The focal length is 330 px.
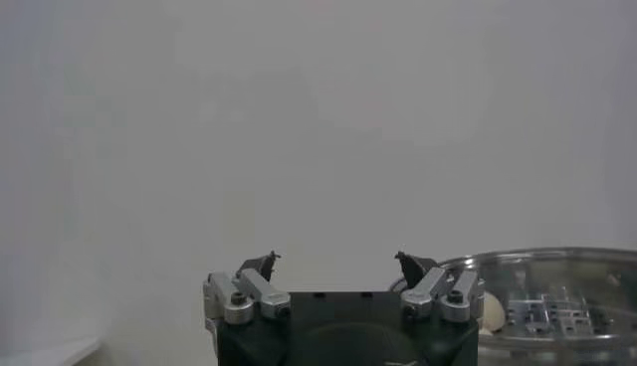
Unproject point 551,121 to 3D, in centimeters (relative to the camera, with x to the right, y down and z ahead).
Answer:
(45.3, -12.2, 63.3)

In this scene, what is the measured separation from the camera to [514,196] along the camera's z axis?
636mm

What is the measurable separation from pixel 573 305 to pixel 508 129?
1.123ft

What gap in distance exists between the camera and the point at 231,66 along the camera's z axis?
0.617m

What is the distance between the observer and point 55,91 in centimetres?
61.3

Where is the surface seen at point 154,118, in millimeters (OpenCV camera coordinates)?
(-315, -125, 621)

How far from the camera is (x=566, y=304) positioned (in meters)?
0.418

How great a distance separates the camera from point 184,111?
0.621 meters

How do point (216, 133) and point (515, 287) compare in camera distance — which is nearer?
point (515, 287)

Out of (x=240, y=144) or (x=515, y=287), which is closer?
(x=515, y=287)

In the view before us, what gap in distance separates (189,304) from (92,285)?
0.641 ft

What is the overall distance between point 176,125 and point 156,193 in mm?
136

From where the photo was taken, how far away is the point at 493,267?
1.542ft

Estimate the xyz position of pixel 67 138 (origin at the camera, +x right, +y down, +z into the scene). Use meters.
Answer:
(-0.484, -0.087, 0.620)

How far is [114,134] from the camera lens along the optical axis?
62.1cm

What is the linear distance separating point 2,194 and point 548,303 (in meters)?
0.943

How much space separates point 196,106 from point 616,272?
679 millimetres

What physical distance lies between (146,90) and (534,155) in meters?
0.759

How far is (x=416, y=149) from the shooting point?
2.066 feet

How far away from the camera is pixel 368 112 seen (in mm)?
626
